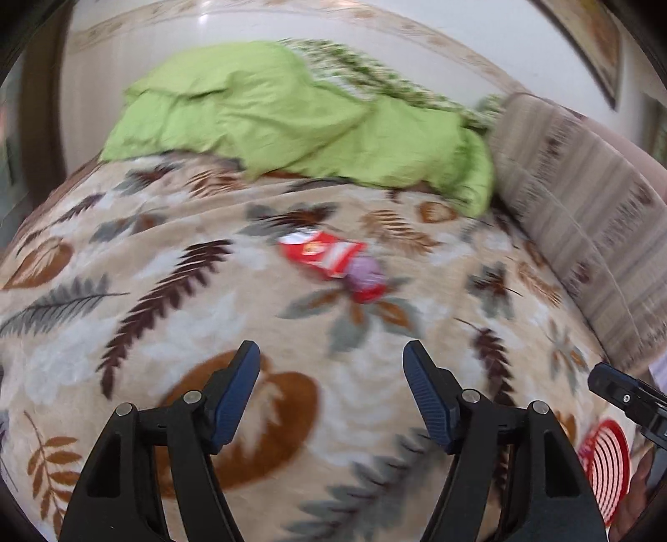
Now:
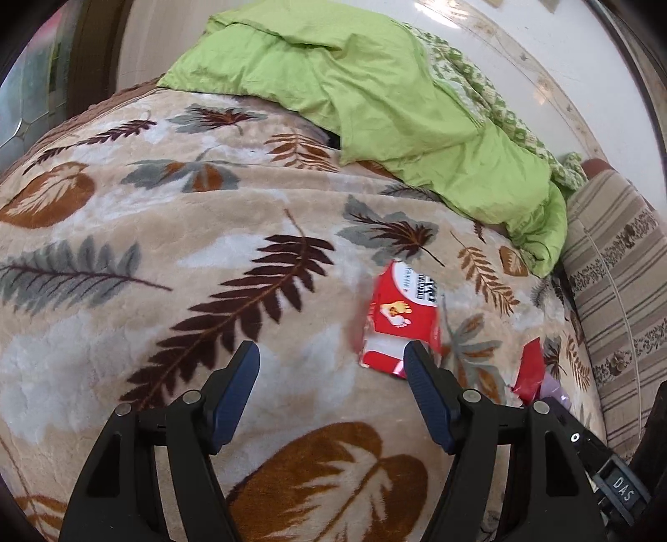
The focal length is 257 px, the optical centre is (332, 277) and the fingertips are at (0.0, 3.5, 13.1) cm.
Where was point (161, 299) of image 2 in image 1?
[124, 300]
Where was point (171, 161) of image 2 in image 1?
[119, 219]
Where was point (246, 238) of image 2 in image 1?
[172, 253]
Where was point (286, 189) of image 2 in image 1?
[199, 214]
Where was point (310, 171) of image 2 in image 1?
[218, 195]
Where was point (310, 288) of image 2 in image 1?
[213, 271]
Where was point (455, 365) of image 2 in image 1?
[347, 302]
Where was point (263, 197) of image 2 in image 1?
[181, 224]
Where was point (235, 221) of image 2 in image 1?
[164, 244]
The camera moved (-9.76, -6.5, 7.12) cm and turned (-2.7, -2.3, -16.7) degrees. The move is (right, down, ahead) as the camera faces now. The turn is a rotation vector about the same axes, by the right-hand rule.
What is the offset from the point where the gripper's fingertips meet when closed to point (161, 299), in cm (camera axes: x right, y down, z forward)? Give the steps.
In image 1: (124, 300)
Lens distortion: too large to triangulate
Estimated depth: about 14.3 cm
Right of the camera: about -11.4 cm
Down from the camera: about 1.5 cm
Offset = (right, down, depth) - fingertips = (-11.4, 1.5, 14.3) - (0.0, 3.5, 13.1) = (-11.4, -2.0, 1.2) cm
Would closing now pinch that exact spot? no
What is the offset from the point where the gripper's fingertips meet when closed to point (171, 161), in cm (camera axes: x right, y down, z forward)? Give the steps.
In image 1: (119, 219)
Lens distortion: too large to triangulate
Estimated depth: about 22.3 cm
Right of the camera: about -18.0 cm
Down from the camera: about -13.0 cm
Offset = (right, down, depth) - fingertips = (-18.0, -13.0, 22.3) - (0.0, 3.5, 13.1) = (-18.0, -16.5, 9.2) cm
Would closing now pinch that exact spot? no
